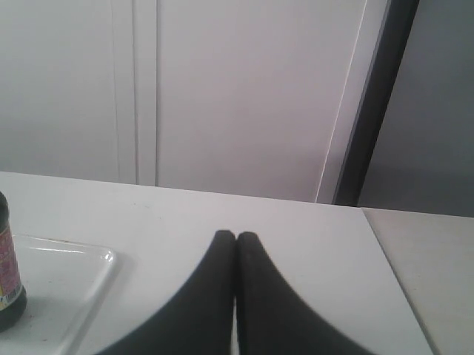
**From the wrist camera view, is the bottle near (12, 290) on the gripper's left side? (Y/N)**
Y.

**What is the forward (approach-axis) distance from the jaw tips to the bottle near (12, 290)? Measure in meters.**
0.242

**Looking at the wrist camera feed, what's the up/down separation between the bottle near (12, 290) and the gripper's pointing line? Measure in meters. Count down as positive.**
0.209

